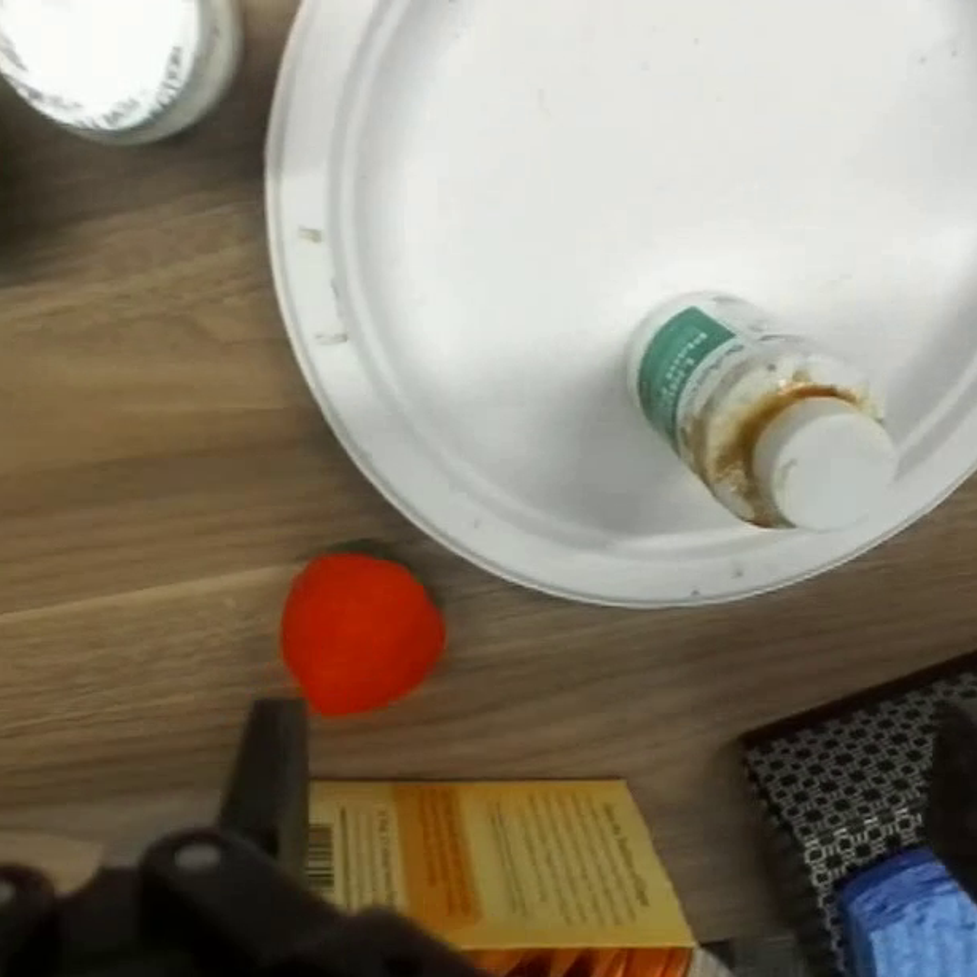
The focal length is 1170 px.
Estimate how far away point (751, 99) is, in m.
0.299
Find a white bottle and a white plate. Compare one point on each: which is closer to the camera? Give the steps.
White bottle: at (748, 395), depth ~ 25.2 cm
White plate: at (557, 161), depth ~ 30.4 cm
Compare the depths: 25.2 < 30.4
Answer: white bottle
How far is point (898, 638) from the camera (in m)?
0.370
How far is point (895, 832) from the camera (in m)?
0.324
